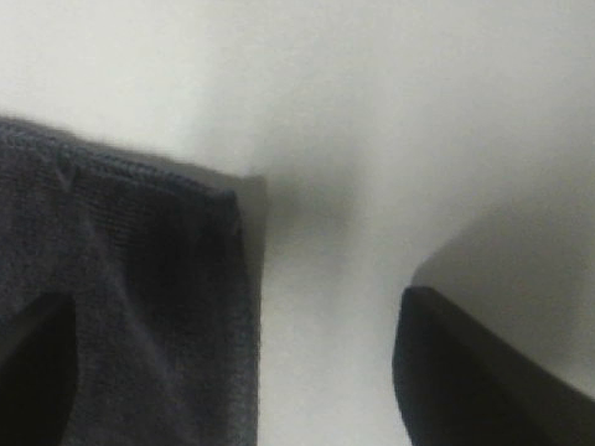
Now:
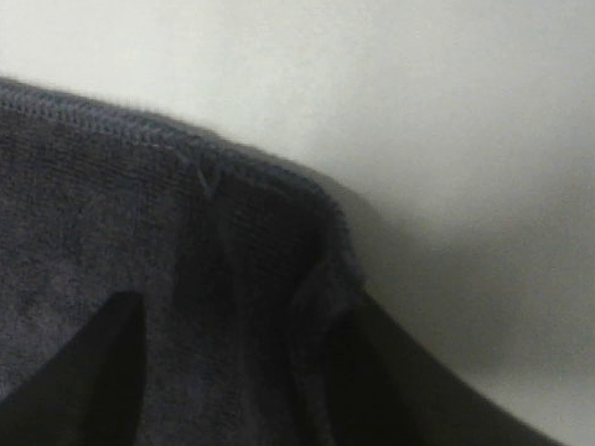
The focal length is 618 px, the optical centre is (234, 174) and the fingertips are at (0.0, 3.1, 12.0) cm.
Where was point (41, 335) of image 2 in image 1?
out of view
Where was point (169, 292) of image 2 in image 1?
[46, 278]
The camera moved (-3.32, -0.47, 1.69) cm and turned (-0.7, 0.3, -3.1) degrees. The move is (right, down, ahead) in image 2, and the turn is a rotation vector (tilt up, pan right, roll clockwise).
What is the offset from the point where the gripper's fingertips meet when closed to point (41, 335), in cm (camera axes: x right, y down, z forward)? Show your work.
Match in image 1: out of view, so can't triangulate
Depth: about 14.9 cm
Right of the camera = (x - centre x) * depth / focal length = (41 - 234) * 14.9 / 618 = -4.7 cm
Down from the camera = (y - centre y) * depth / focal length = (335 - 174) * 14.9 / 618 = 3.9 cm
From the fingertips = (right, down, depth) - fingertips = (-4.7, 3.9, 14.9) - (0.0, 3.1, 12.0) = (-4.7, 0.8, 2.9) cm
Would the fingertips close on that exact spot? no
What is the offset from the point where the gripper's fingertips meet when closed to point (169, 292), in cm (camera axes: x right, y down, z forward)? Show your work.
Match in image 1: (46, 278)
Lens distortion: small
Corrected for the turn = (46, 278) rotated by (0.7, -0.3, 3.1) degrees = (38, 260)
Disparity in x = 38 - 169 = -131 px
Pixels from centre = 38 - 234 = -196 px
Depth = (focal length * move right - pixels from centre * move ahead) / disparity = (618 * (-3.32) - (-196) * 1.69) / (-131) = (-2051.76 - (-331.24)) / (-131) = -1720.52 / (-131) = 13.1 cm
Right of the camera = (x - centre x) * depth / focal length = (169 - 234) * 13.1 / 618 = -1.4 cm
Down from the camera = (y - centre y) * depth / focal length = (292 - 174) * 13.1 / 618 = 2.5 cm
From the fingertips = (right, down, depth) - fingertips = (-1.4, 2.5, 13.1) - (0.0, 3.1, 12.0) = (-1.4, -0.6, 1.1) cm
Would the fingertips close on that exact spot? maybe
